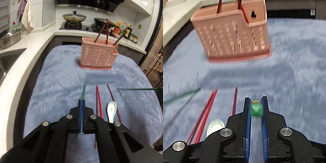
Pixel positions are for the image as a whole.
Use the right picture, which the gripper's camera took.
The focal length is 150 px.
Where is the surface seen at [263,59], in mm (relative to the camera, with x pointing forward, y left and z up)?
(403, -51, 58)

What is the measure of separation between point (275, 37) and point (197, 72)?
0.861 ft

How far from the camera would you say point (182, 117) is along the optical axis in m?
0.32

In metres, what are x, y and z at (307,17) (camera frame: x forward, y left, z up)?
(0.800, -0.370, 0.373)

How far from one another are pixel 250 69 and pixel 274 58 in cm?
7.2

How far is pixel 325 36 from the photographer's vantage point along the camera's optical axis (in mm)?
417

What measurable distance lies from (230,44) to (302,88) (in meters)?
0.21

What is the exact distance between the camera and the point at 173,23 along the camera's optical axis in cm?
61.5

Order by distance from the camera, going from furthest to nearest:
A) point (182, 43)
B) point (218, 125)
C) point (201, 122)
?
point (182, 43), point (201, 122), point (218, 125)

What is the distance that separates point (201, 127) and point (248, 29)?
9.61 inches

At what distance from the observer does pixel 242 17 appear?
32.3cm

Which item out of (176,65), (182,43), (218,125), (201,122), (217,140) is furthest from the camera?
(182,43)

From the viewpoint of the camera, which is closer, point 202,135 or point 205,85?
point 202,135

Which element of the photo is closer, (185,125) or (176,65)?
(185,125)

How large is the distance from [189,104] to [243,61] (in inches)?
7.19

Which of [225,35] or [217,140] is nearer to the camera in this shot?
[217,140]

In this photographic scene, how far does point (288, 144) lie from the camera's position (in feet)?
0.24

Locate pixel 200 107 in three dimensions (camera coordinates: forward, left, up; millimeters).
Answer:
(333, 98, -59)

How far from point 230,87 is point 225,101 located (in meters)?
0.04

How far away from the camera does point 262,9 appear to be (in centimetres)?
36.0

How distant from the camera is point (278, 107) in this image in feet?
0.96

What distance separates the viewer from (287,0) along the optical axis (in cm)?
74.4

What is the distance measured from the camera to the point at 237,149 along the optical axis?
7.2 cm
